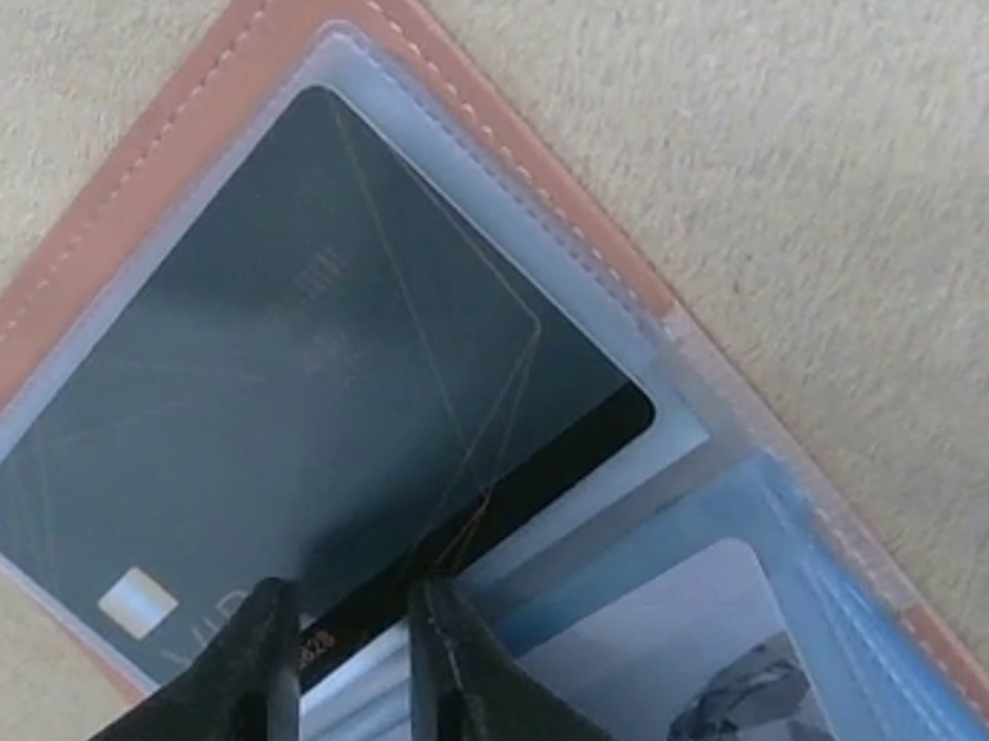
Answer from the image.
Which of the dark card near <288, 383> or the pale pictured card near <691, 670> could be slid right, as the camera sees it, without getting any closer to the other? The pale pictured card.
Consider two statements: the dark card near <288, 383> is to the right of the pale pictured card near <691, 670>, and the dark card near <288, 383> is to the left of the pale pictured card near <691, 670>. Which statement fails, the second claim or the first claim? The first claim.
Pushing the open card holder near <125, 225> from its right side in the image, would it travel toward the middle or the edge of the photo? The edge.
